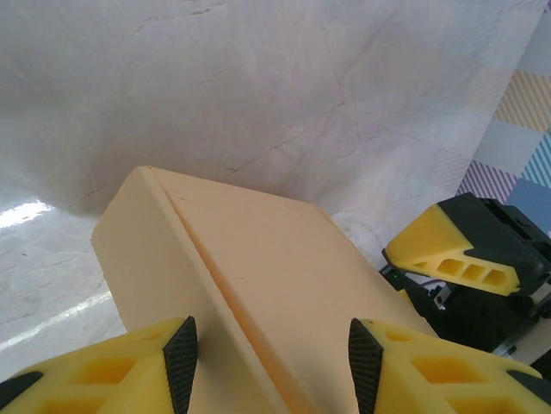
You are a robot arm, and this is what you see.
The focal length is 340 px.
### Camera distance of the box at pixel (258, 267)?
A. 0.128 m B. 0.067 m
A. 0.128 m

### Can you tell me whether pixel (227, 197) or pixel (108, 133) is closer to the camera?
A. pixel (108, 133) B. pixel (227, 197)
A. pixel (108, 133)

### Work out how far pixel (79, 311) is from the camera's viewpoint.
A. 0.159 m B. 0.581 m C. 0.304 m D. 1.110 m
A. 0.159 m

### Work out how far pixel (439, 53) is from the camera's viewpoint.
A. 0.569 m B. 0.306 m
B. 0.306 m

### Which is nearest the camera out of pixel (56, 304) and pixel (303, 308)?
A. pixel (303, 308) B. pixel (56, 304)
A. pixel (303, 308)

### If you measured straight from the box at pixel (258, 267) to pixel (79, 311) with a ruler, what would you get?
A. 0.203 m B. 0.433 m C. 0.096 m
C. 0.096 m

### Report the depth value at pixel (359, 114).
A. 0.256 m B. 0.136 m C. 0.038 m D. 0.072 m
A. 0.256 m

